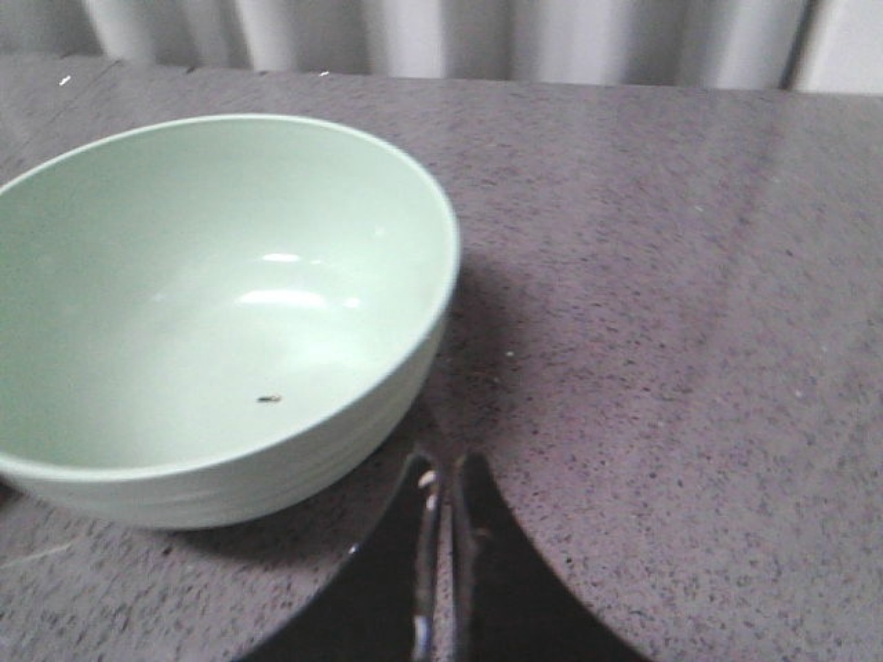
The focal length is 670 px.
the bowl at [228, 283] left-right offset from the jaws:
left 10.7 cm
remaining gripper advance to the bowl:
22.6 cm
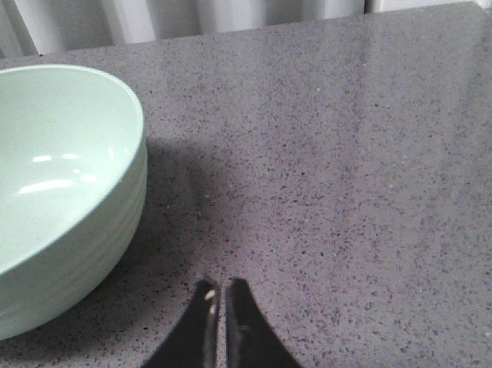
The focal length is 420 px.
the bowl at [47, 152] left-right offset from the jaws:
left 13.2 cm
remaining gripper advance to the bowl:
21.7 cm
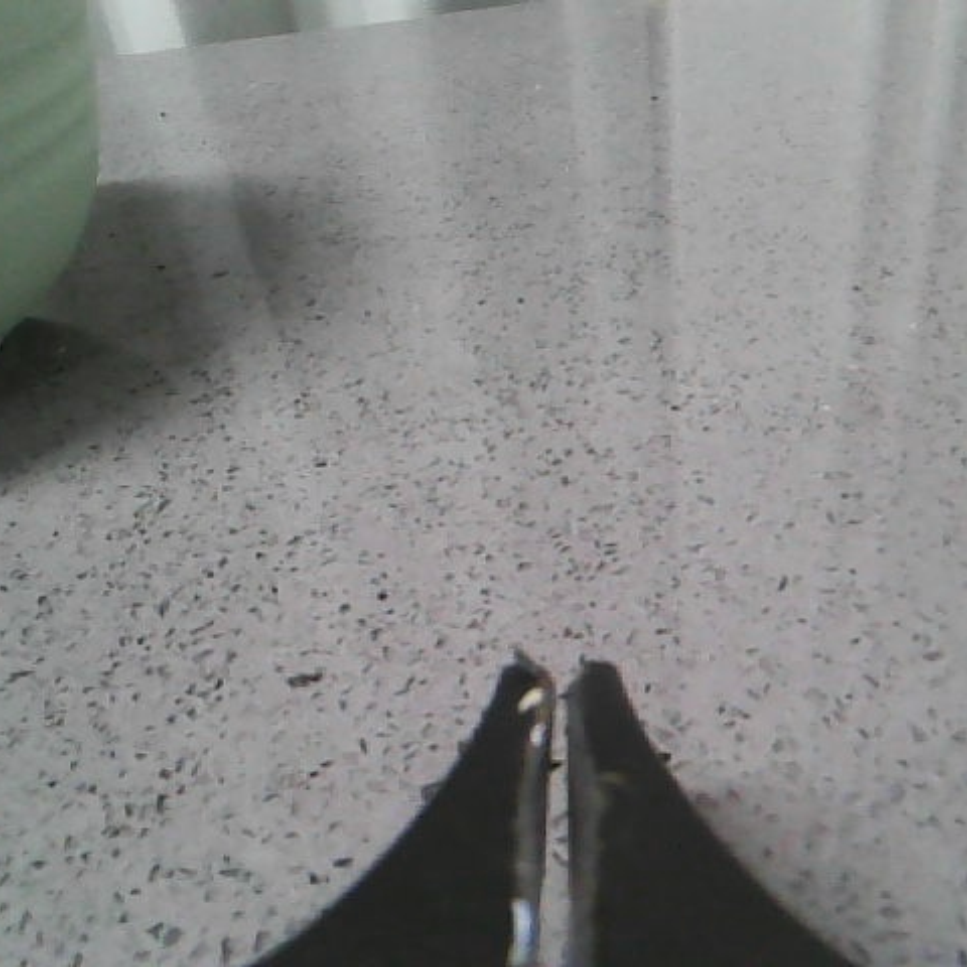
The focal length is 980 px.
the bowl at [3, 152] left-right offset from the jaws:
left 11.9 cm
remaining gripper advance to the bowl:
12.7 cm
